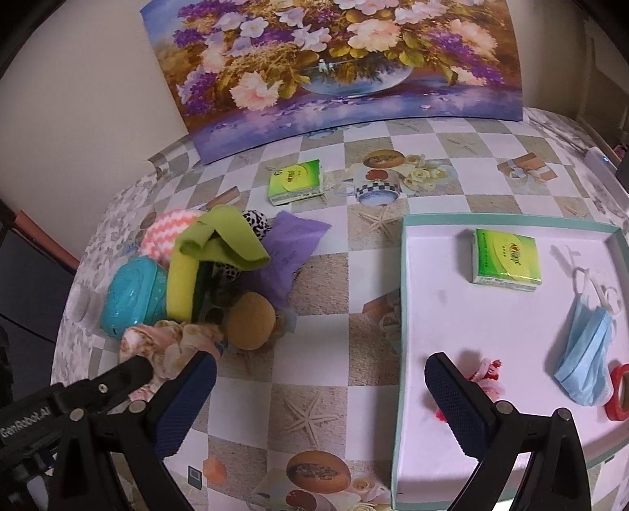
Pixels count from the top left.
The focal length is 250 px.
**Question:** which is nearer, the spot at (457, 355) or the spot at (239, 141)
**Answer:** The spot at (457, 355), by the look of it.

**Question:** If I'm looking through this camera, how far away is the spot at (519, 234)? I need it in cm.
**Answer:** Approximately 18.4cm.

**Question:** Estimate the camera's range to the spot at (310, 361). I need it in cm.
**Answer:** Depth: 19.8cm.

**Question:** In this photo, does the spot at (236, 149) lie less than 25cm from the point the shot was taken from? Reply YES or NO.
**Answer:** NO

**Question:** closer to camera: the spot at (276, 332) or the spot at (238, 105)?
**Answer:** Looks like the spot at (276, 332).

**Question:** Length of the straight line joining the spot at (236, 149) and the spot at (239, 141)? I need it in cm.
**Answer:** That's roughly 1.7cm.

